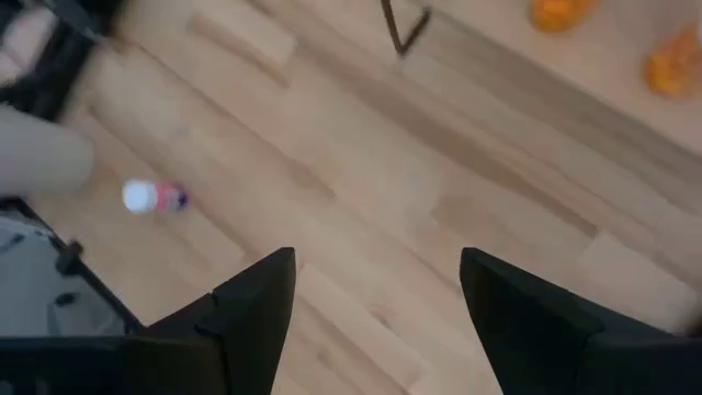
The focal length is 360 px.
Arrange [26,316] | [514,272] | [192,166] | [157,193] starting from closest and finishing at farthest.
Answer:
1. [514,272]
2. [157,193]
3. [192,166]
4. [26,316]

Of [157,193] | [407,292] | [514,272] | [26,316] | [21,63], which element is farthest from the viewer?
[26,316]

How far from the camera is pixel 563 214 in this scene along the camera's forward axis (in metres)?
0.380

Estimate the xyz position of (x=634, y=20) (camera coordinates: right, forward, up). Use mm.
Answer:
(194, 239, 123)

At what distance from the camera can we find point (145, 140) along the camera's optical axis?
535 mm

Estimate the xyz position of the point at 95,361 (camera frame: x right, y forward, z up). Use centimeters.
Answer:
(-2.5, 3.4, -1.6)

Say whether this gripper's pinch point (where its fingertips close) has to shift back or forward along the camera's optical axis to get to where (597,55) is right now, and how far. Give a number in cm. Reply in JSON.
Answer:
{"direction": "forward", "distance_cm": 13.5}

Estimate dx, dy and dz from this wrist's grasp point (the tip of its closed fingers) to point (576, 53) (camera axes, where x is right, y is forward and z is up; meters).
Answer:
(0.150, 0.139, 0.123)

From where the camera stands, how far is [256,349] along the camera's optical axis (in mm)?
73

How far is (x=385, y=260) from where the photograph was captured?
0.430m

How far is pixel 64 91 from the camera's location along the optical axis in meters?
0.572

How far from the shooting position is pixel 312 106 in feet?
1.514

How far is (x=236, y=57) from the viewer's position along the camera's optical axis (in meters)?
0.494

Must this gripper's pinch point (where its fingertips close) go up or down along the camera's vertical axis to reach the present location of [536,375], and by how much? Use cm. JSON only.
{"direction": "down", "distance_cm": 1.7}

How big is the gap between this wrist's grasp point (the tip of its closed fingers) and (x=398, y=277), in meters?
0.328

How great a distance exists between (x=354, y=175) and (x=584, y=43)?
0.866 feet

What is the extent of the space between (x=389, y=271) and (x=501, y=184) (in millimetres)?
163

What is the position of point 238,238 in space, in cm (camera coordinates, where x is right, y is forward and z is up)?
(-15.0, 48.6, -5.2)

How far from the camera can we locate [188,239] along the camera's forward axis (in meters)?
0.510

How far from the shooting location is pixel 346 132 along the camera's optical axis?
44.8cm

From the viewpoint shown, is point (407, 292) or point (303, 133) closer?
point (407, 292)

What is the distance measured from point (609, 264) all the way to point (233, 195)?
45.5 centimetres

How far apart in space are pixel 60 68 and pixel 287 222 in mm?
450

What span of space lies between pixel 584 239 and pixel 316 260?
0.304 m

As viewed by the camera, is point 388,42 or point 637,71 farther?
point 388,42

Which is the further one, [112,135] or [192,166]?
[112,135]

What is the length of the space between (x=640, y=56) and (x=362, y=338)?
377mm
